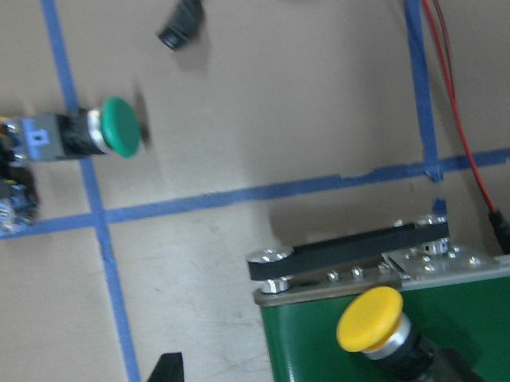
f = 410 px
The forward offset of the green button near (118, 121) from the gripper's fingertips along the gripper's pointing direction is 10.5 centimeters.
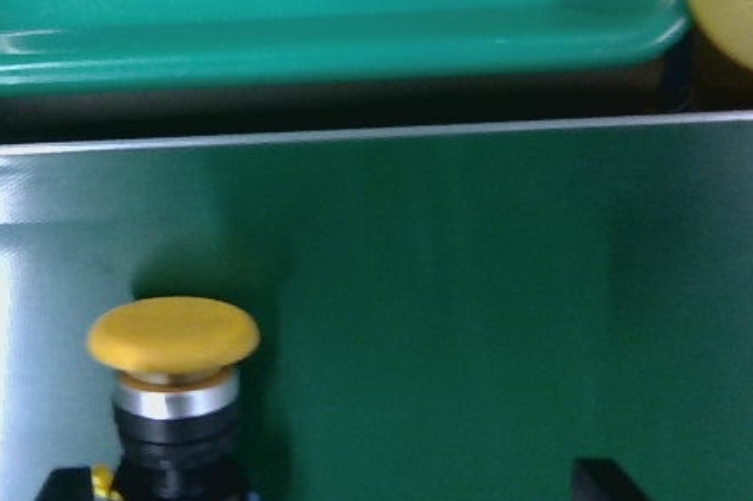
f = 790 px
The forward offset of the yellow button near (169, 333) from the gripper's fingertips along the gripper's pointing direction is 1.5 centimeters.
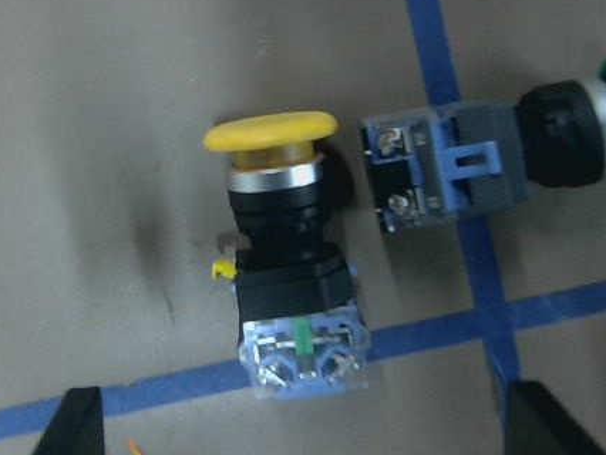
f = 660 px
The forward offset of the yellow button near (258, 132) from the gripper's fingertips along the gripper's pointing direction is 2.1 centimeters.
